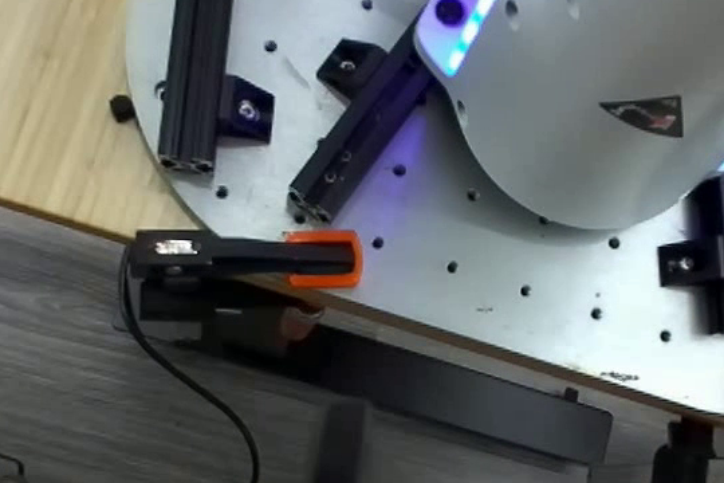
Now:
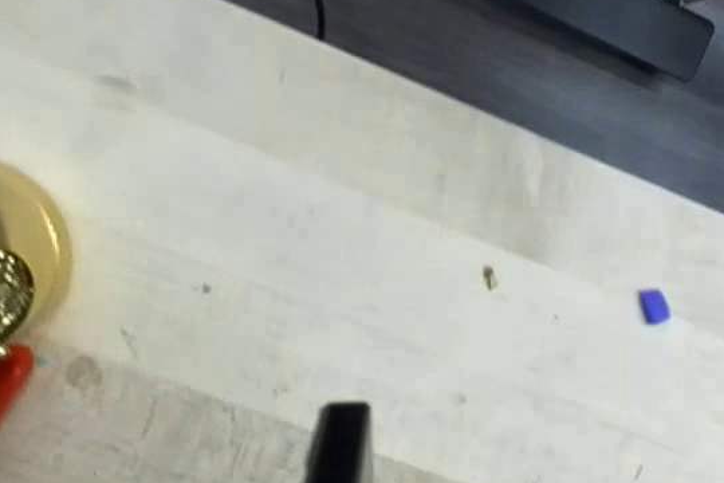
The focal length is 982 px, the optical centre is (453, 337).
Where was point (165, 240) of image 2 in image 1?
out of view
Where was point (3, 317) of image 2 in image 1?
out of view
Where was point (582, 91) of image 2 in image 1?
out of view
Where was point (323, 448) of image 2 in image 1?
on the gripper
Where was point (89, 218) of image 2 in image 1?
out of view
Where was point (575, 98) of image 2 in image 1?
out of view
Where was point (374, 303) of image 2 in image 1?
out of view
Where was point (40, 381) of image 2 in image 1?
out of view
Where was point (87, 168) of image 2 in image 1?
out of view
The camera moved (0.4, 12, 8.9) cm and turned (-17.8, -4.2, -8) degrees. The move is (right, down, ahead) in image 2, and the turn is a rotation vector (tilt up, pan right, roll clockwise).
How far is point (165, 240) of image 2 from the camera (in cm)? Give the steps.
Match in image 1: out of view, so can't triangulate
Depth ~ 35.7 cm
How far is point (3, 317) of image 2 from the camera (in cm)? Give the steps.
Match in image 1: out of view, so can't triangulate
Depth ~ 31.0 cm
